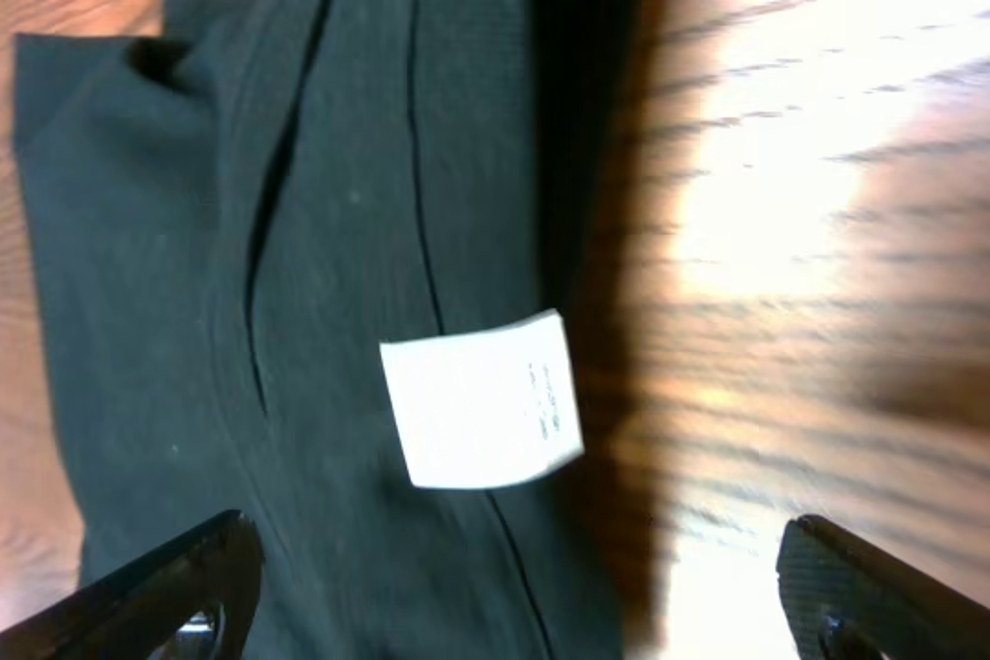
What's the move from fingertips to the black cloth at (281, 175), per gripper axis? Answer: 49 millimeters left; 49 millimeters up; 52 millimeters forward
